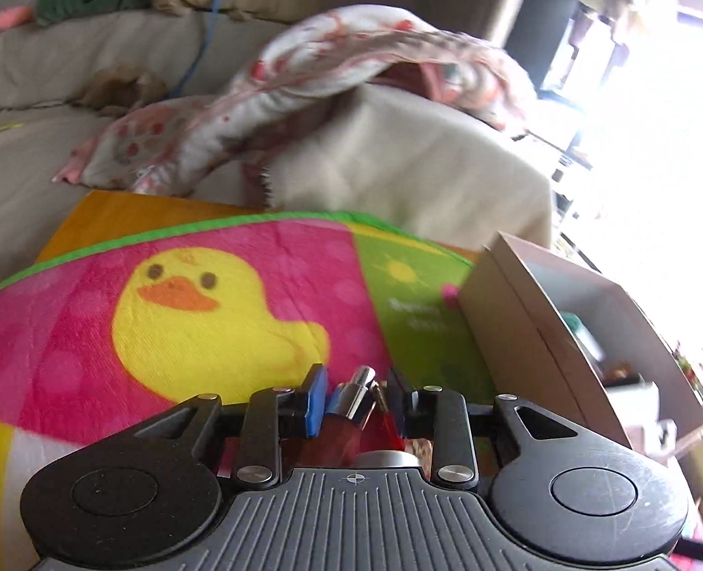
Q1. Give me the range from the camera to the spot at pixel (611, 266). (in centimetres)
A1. 181 centimetres

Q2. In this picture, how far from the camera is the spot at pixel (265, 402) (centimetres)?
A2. 9 centimetres

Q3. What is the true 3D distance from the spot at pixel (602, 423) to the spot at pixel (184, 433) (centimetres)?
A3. 17 centimetres

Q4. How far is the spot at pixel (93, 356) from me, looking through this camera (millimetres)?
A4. 123 millimetres

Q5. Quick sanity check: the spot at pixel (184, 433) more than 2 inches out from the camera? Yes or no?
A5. yes

